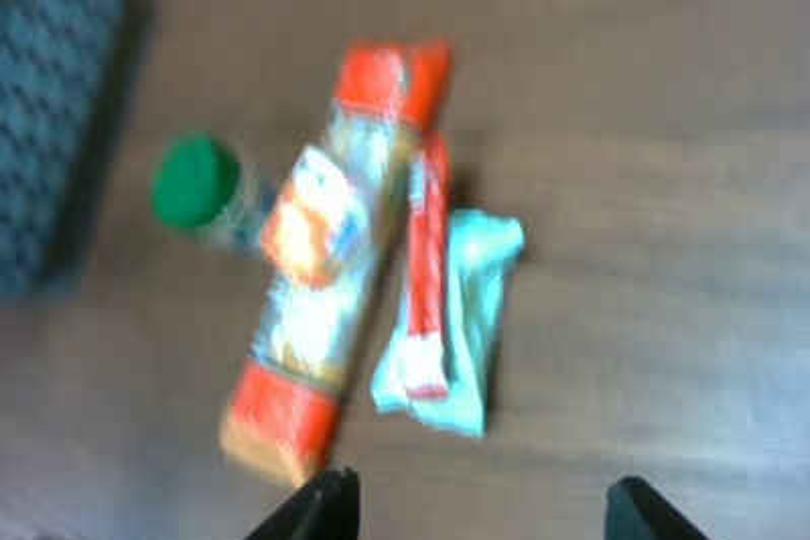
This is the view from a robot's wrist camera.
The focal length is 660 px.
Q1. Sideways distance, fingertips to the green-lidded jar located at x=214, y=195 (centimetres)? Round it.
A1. left: 18

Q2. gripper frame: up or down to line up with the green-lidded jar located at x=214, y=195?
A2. down

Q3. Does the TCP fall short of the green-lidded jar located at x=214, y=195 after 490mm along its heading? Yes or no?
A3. No.

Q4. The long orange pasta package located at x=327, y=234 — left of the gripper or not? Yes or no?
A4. Yes.

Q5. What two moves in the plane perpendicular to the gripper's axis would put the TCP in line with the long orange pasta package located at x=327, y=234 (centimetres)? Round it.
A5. left: 10 and down: 8

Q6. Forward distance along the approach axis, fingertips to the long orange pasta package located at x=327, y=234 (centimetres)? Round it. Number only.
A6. 31

